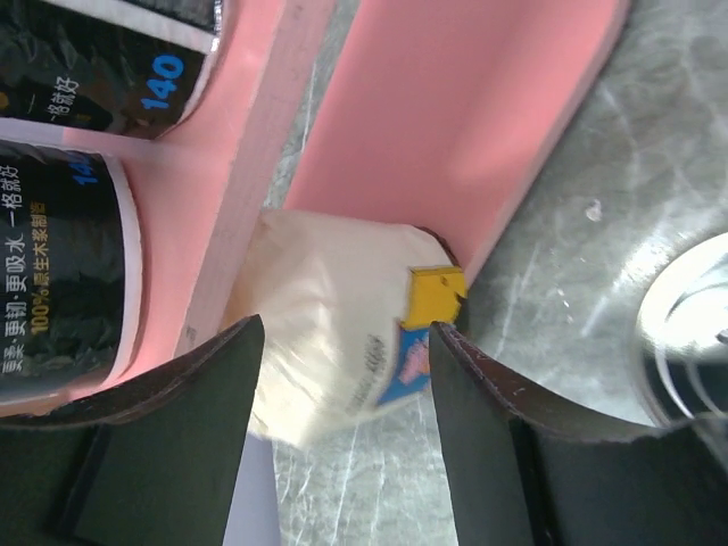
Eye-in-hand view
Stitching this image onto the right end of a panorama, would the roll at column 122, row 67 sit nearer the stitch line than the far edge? Yes.
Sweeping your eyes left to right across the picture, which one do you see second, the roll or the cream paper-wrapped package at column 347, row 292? The cream paper-wrapped package.
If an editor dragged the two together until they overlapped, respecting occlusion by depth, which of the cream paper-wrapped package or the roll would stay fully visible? The roll.
